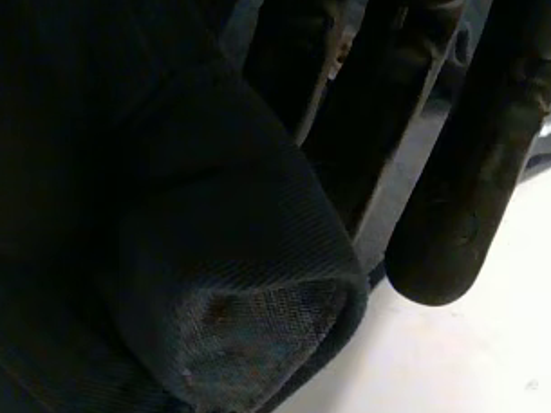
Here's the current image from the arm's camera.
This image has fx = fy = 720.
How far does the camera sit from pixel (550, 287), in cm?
22.1 centimetres
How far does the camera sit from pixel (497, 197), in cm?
11.8 centimetres
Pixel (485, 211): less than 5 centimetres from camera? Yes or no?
no
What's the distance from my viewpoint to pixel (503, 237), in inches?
8.9 inches
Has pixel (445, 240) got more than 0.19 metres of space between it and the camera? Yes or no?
no
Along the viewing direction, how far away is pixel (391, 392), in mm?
165 millimetres
